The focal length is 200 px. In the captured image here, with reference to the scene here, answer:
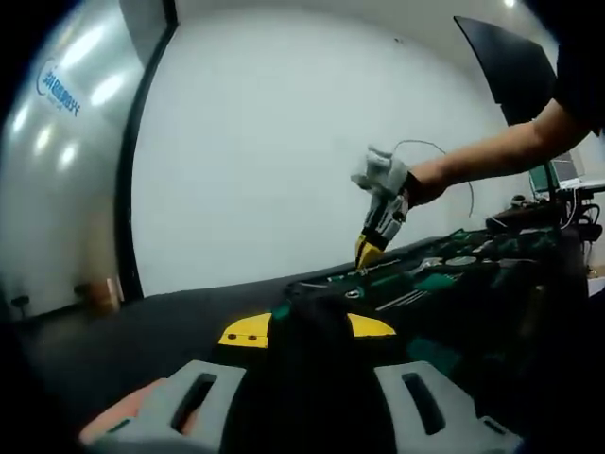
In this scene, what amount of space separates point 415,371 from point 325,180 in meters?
0.671

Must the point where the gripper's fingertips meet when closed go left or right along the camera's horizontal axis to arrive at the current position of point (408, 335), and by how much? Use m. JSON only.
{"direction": "right", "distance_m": 0.075}

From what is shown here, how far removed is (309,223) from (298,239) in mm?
65

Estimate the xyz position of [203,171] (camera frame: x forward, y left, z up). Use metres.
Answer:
(0.580, 0.340, 0.181)

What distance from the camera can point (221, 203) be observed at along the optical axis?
59.1 centimetres

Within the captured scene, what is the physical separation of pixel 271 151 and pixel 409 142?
2.156ft

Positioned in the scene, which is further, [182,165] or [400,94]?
[400,94]

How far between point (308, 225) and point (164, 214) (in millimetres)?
487

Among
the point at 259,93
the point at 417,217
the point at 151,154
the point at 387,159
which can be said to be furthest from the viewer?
the point at 417,217

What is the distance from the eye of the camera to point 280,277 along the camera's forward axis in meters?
0.611

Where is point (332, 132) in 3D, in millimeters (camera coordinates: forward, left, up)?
(708, -96, 360)

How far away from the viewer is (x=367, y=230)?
1.096ft

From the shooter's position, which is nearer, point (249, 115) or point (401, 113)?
point (249, 115)

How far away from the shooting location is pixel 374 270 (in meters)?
0.335

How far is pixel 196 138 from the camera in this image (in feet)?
1.889

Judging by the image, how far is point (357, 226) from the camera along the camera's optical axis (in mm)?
708

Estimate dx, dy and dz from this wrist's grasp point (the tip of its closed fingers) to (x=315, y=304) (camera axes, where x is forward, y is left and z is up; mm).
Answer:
(95, -12, -38)

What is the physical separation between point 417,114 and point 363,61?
1.388ft

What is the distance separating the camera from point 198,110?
57.9 centimetres

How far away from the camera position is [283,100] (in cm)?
66.7

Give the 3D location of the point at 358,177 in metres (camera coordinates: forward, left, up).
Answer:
(0.299, -0.080, 0.077)

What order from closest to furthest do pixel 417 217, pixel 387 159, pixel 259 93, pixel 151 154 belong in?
pixel 387 159 < pixel 151 154 < pixel 259 93 < pixel 417 217

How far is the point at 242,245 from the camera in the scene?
1.971 ft

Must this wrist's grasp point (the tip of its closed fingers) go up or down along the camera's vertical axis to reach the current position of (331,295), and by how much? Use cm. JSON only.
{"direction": "down", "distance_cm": 3.6}

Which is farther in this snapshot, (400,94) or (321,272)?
(400,94)

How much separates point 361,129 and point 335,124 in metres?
0.121

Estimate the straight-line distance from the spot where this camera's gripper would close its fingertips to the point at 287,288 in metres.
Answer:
0.211
